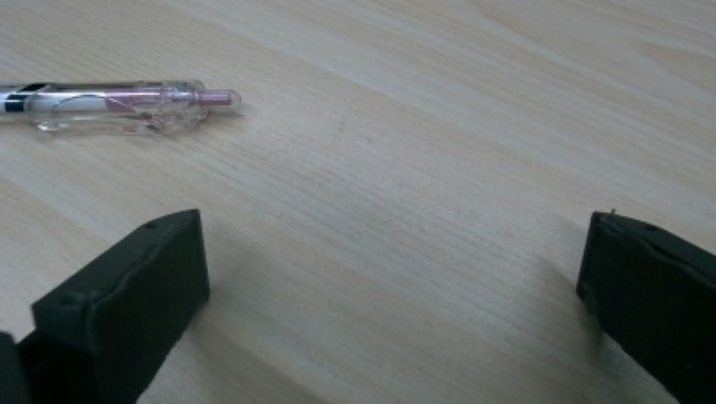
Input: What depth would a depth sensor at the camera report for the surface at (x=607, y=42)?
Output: Approximately 13.7 centimeters
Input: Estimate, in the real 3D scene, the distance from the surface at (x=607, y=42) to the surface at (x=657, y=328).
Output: Approximately 11.2 centimeters
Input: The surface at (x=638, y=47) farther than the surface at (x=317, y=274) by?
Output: Approximately 3.7 centimeters
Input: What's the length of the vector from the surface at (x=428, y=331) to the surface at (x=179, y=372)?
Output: Approximately 5.8 centimeters
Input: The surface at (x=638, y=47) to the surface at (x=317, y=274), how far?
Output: Approximately 13.6 centimeters
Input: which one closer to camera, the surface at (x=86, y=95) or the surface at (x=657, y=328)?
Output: The surface at (x=657, y=328)
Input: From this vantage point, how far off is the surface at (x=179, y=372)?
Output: Approximately 8.8 centimeters
